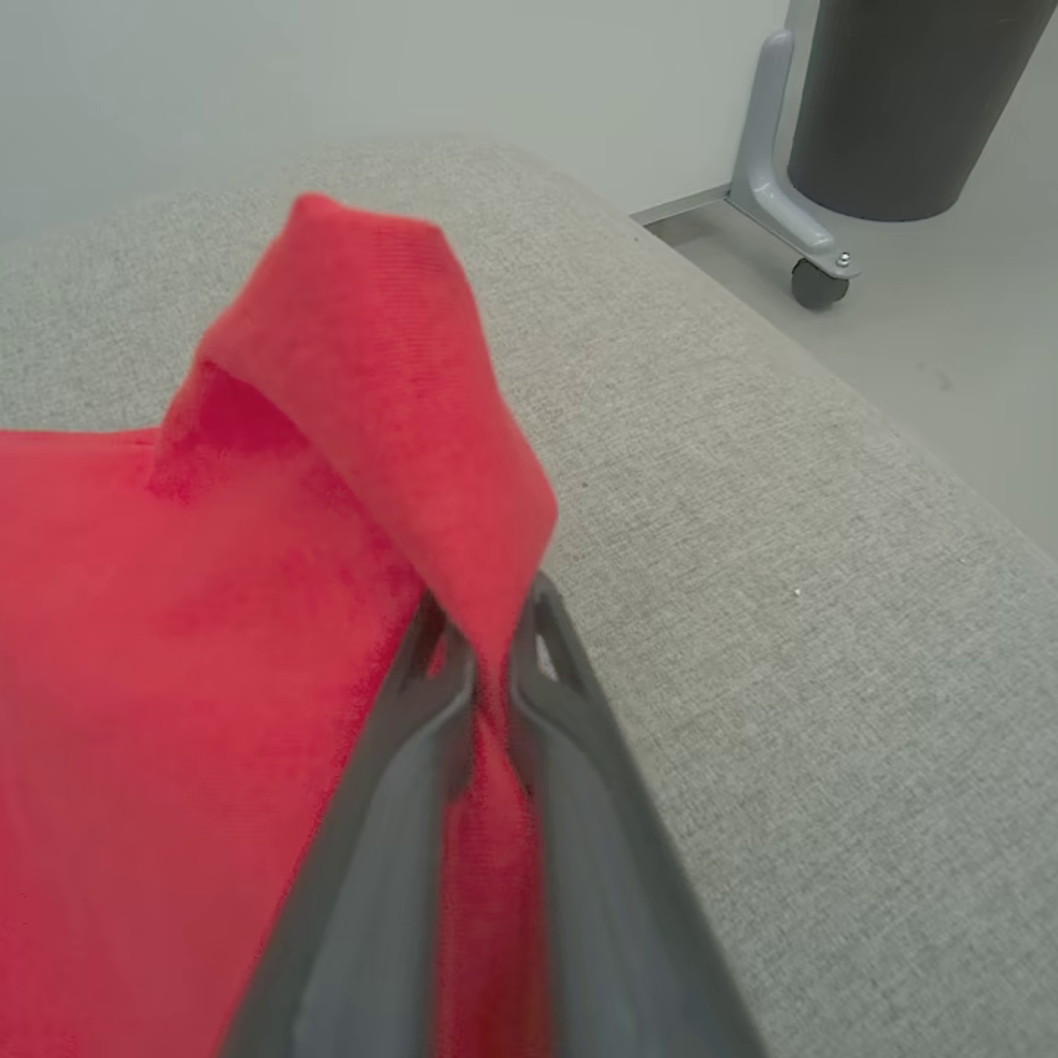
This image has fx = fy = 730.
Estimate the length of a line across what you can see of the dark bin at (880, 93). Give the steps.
Actual size ≈ 23.5 cm
Endpoints: (806, 80), (998, 116)
Apparent size = √((998 − 806)² + (116 − 80)²) = 195 px
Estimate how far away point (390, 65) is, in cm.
61.4
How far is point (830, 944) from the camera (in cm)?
14.9
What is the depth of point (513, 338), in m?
0.27
